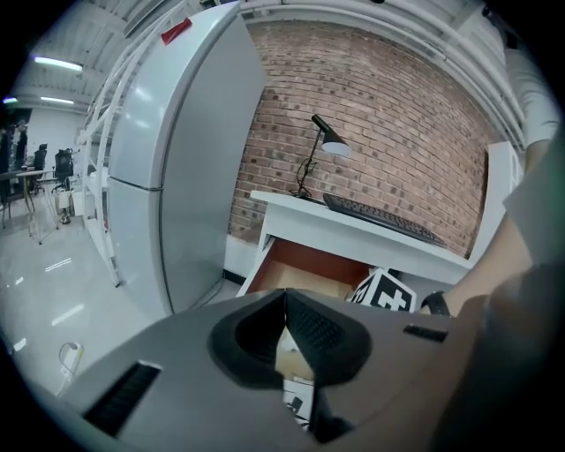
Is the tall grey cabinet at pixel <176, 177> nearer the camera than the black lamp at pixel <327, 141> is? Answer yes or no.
yes
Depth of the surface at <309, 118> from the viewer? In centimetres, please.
Looks like 69.1 centimetres.
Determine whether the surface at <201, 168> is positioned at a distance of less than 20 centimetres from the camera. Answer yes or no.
no
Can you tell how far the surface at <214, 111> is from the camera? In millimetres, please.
403 millimetres or so.
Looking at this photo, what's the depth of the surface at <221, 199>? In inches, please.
That's 26.8 inches.
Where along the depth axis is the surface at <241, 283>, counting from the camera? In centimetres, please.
The surface at <241, 283> sits about 96.1 centimetres away.
